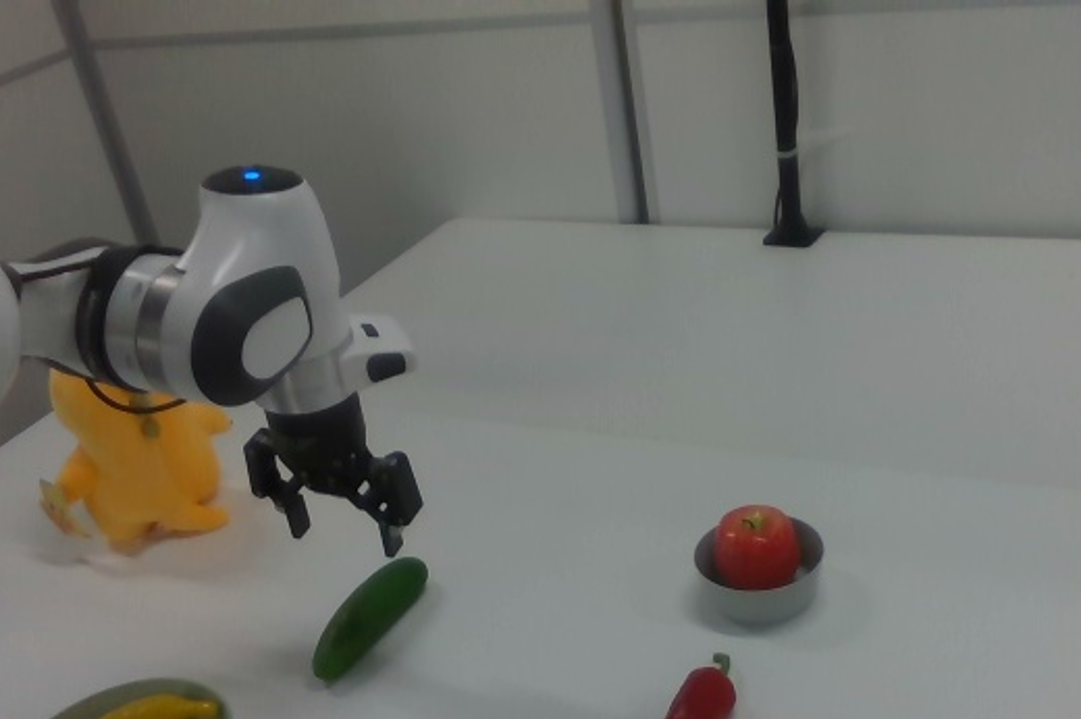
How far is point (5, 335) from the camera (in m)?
0.66
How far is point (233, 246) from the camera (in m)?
0.86
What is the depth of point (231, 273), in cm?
85.1
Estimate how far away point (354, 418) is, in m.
1.01
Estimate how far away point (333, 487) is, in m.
1.05
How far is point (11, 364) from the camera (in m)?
0.67
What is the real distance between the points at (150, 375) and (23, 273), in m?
0.10
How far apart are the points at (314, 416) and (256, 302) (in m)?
0.15
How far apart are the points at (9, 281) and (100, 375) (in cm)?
21.7
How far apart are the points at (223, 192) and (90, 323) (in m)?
0.13
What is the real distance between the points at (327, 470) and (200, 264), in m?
0.24
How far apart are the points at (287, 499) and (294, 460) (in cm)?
8.5
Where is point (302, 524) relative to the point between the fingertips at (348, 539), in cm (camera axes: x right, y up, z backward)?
-4.2, 1.3, -0.7
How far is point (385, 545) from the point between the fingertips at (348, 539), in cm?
4.9
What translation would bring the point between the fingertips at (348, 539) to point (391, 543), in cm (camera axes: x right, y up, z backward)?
4.4, -0.3, 2.8
